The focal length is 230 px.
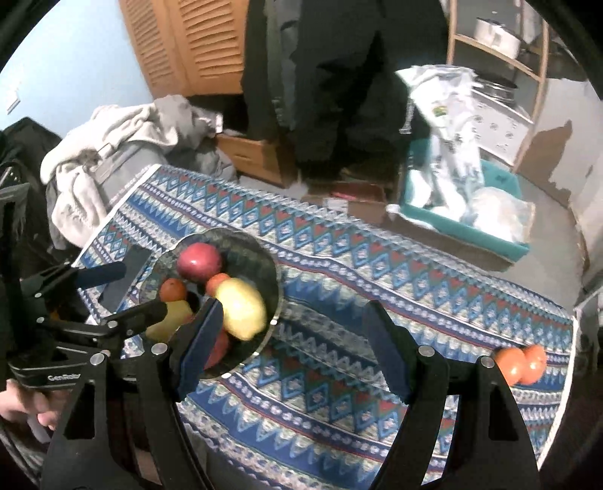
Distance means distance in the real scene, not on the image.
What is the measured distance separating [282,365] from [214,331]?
19.7cm

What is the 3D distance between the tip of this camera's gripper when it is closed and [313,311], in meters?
0.179

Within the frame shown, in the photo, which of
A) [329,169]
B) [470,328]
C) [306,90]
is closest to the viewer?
[470,328]

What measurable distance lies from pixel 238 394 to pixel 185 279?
0.195 m

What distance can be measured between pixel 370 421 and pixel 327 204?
1.994ft

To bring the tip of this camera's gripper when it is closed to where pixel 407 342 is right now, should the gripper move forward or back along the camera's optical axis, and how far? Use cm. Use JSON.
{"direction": "back", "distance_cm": 5.3}

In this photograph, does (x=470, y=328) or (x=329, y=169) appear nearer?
(x=470, y=328)

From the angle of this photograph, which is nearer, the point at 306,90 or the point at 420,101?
the point at 420,101

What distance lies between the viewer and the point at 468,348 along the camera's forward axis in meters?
0.251

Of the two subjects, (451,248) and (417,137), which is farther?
(417,137)

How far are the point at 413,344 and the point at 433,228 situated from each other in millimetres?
432

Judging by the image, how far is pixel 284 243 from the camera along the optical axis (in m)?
0.389

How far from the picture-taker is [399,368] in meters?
0.068

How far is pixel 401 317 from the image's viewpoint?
0.295 metres

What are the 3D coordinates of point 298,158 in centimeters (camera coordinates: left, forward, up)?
(-1.7, 57.6, 22.1)

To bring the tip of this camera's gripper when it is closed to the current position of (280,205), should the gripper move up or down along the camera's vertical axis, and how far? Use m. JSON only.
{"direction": "up", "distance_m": 0.107}

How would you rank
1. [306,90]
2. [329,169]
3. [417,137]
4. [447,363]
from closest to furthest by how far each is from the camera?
[447,363]
[306,90]
[417,137]
[329,169]

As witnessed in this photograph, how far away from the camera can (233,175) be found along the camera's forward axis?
38.87 inches

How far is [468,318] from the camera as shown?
10.61 inches

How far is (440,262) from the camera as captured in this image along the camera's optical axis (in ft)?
1.022

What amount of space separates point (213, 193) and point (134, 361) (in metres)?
0.441

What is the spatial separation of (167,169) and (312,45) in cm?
47.0

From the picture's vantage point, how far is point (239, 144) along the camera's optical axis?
0.874 m

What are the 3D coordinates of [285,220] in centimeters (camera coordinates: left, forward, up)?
(1.1, 40.4, 4.1)

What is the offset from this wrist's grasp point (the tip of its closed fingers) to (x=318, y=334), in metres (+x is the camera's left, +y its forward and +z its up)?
(-0.033, 0.152, -0.080)

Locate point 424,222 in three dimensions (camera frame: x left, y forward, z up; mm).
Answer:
(-276, 424, 44)

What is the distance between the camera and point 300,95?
1.450 feet
